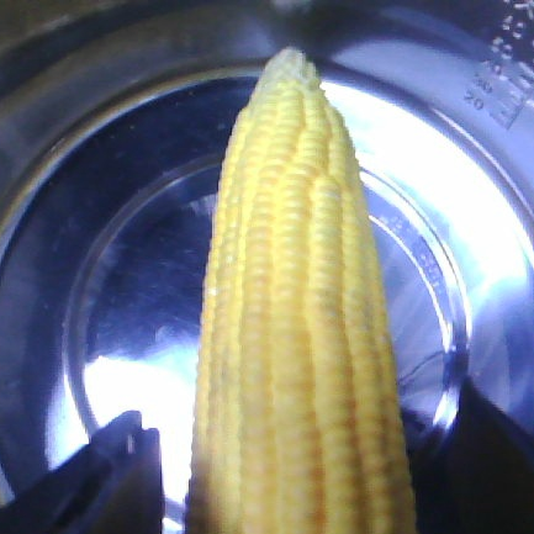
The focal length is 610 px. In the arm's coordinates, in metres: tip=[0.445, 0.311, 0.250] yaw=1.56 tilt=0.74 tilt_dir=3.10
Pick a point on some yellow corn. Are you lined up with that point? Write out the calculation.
Yellow corn: at (302, 496)
Going straight down, the gripper lands at: (307, 448)
Error right in the image ~ -0.001 m
Error up in the image ~ -0.009 m
Image right, in the arm's axes = (cos(yaw), sin(yaw)) = (cos(1.56), sin(1.56)) = (0.011, 1.000)
Image up, in the arm's axes = (-sin(yaw), cos(yaw)) = (-1.000, 0.011)
Move = error right * image right + error up * image up = -0.001 * (0.011, 1.000) + (-0.009) * (-1.000, 0.011) = (0.009, -0.001) m
Target = tip + move = (0.445, 0.311) + (0.009, -0.001) = (0.454, 0.310) m
Length of the move = sqrt(0.009**2 + (-0.001)**2) = 0.009 m
Lined up (within 0.02 m)? 0.009 < 0.02, so yes
